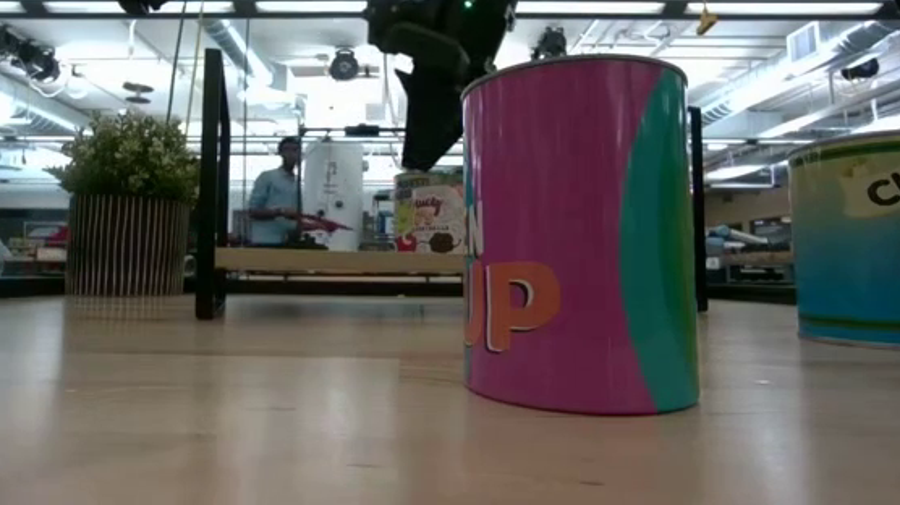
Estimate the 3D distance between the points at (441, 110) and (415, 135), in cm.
3.0
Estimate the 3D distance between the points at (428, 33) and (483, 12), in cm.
8.0
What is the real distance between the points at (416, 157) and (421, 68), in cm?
7.1
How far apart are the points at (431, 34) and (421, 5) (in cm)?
9.0
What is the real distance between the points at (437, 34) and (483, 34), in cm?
7.6
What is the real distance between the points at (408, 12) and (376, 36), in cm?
3.4
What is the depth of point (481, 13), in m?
0.407
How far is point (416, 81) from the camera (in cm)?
39.6
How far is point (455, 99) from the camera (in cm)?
39.7
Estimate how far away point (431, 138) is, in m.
0.418
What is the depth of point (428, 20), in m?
0.418
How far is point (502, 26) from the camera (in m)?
0.420
